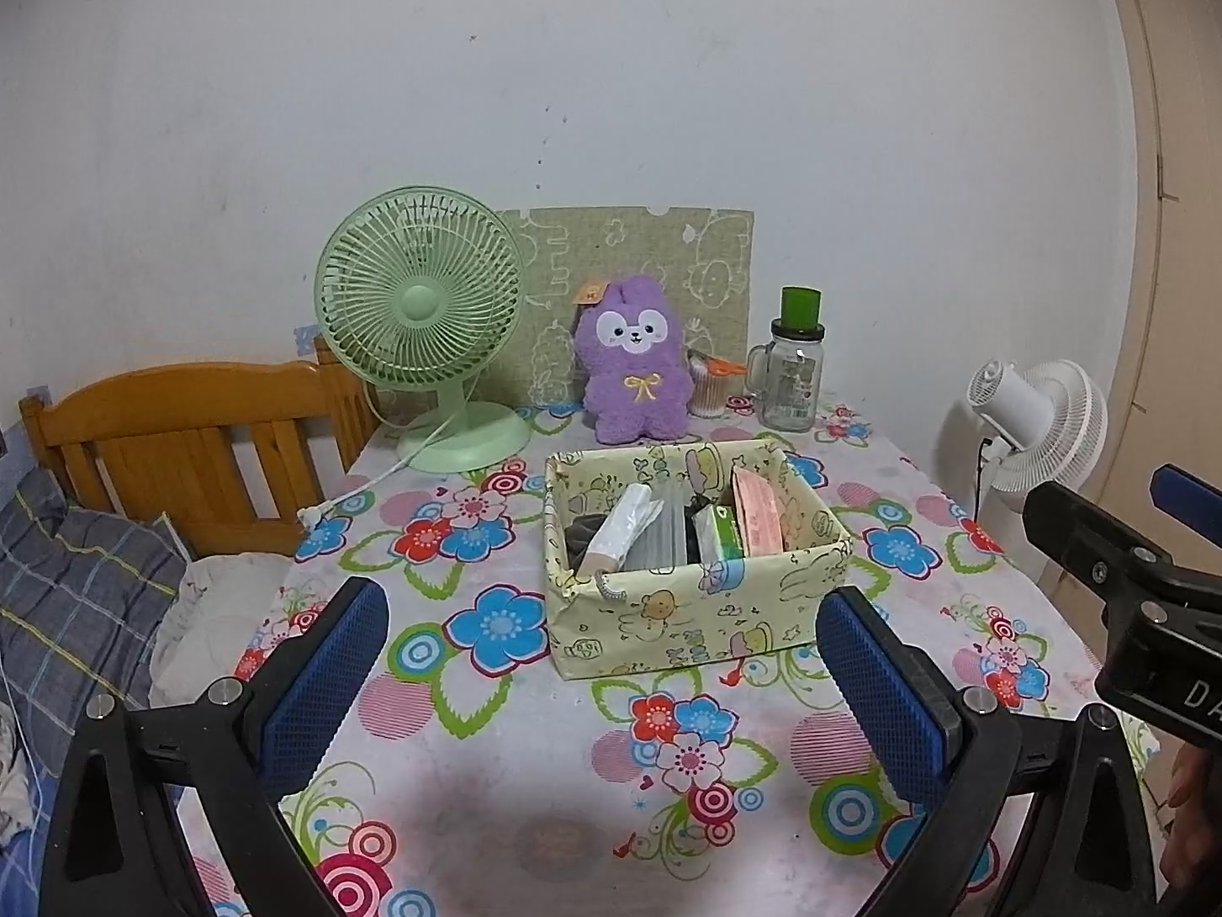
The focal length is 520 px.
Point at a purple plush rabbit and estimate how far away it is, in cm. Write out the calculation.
Pixel: (633, 360)
Edges: (583, 367), (685, 353)
Size in the image = √((685 − 583)² + (367 − 353)²) = 103 px
True size ≈ 13.4 cm
Distance from the camera = focal length × true size ÷ size in the image = 520 × 13.4 ÷ 103 = 67.7 cm
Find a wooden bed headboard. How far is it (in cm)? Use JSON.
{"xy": [190, 448], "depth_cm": 70.2}
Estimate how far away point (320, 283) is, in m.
0.45
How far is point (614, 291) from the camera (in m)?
0.68
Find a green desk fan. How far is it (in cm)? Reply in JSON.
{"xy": [425, 318], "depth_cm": 47.4}
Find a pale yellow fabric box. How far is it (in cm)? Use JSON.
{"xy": [690, 617], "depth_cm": 30.0}
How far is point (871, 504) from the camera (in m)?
0.50
